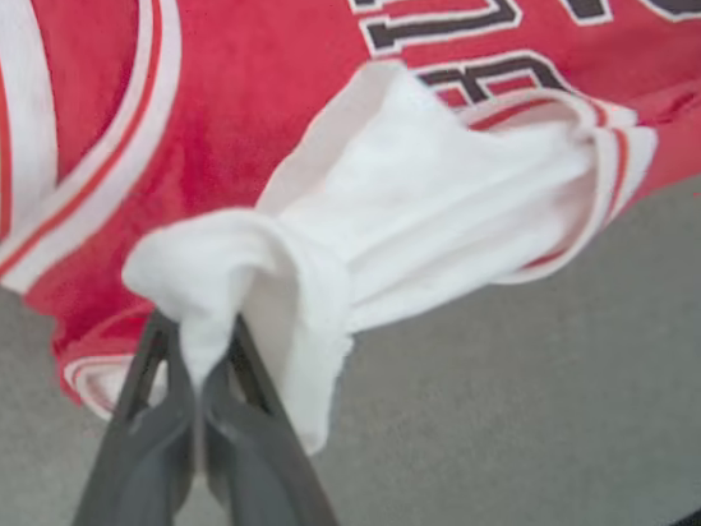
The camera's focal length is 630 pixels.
### Find the depth of the spot at pixel (653, 98).
25.4 centimetres

### Give me the depth of the spot at pixel (42, 402).
18.4 centimetres

### Depth reading at the spot at pixel (142, 37)?
18.5 centimetres

### Measure how far the spot at pixel (696, 222) and the spot at pixel (630, 406) are from each other.
7.3 centimetres

